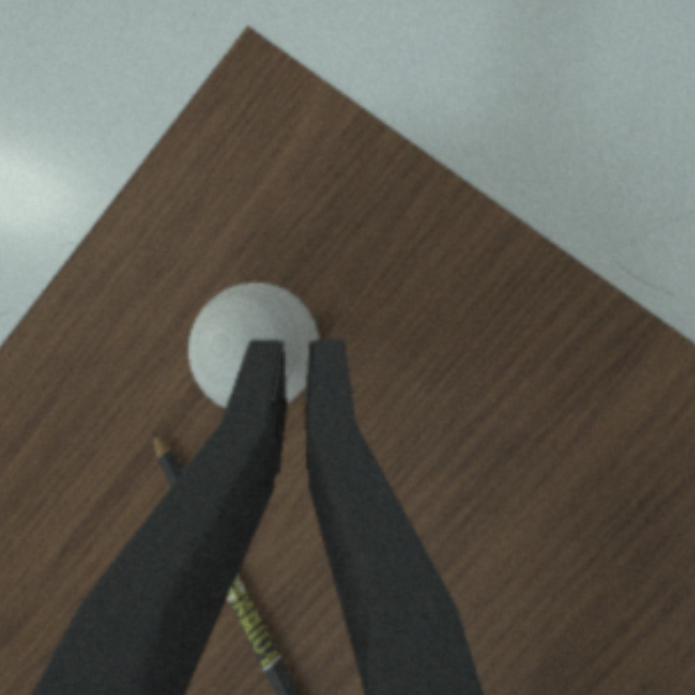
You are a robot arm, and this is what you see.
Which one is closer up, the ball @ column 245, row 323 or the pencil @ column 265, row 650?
the ball

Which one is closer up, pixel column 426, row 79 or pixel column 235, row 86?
pixel column 426, row 79

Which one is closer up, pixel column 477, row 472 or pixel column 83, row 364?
pixel column 477, row 472

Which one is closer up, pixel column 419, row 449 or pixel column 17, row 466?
pixel column 419, row 449

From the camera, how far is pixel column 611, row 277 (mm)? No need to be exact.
163 millimetres

